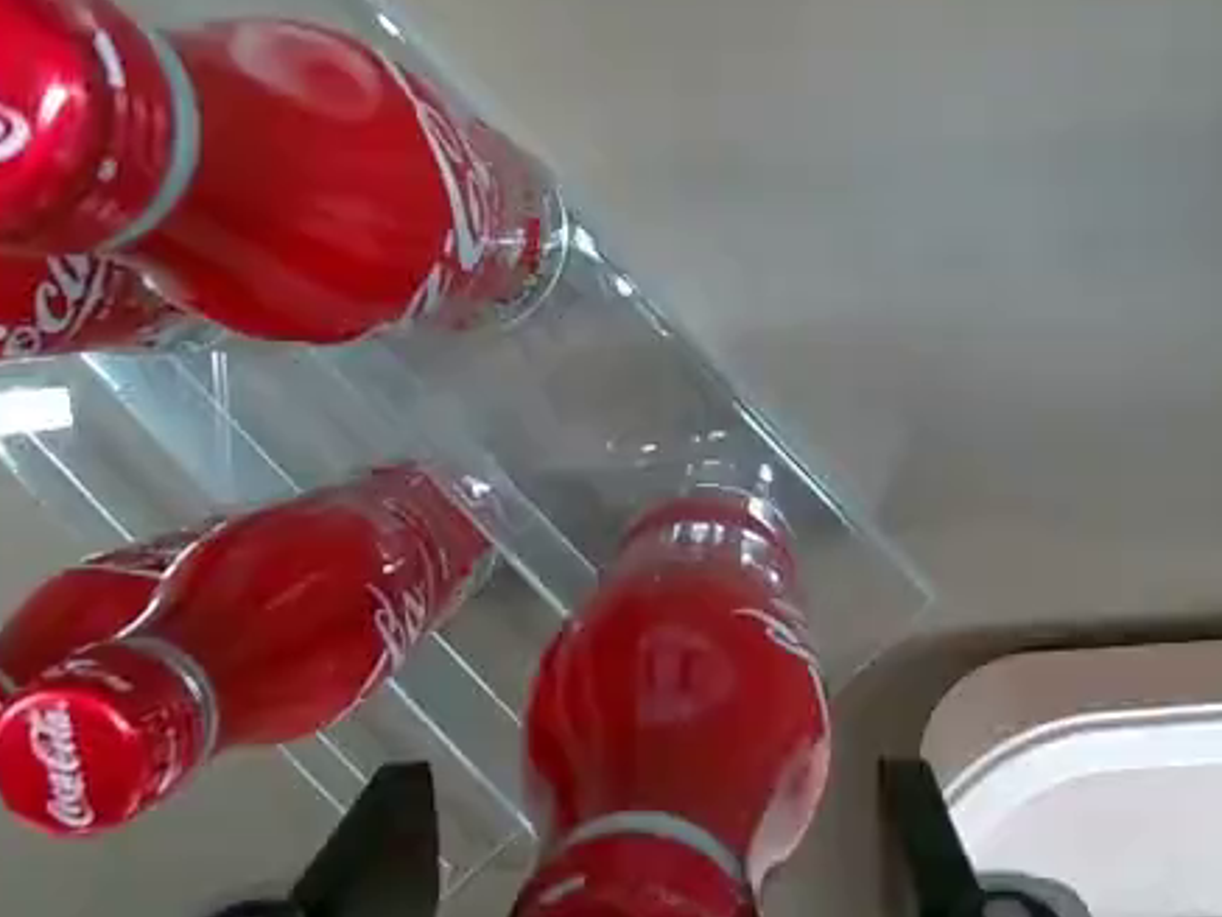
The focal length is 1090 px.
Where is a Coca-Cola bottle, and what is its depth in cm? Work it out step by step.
Location: (306, 596)
Endpoints: (167, 579), (301, 737)
Size in pixels = √((301 − 167)² + (737 − 579)²) = 207 px
True size ≈ 4.1 cm
Depth = focal length × true size / size in pixels = 1090 × 4.1 / 207 = 21.6 cm
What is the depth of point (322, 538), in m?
0.24
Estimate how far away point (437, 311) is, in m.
0.20
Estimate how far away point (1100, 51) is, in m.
0.40
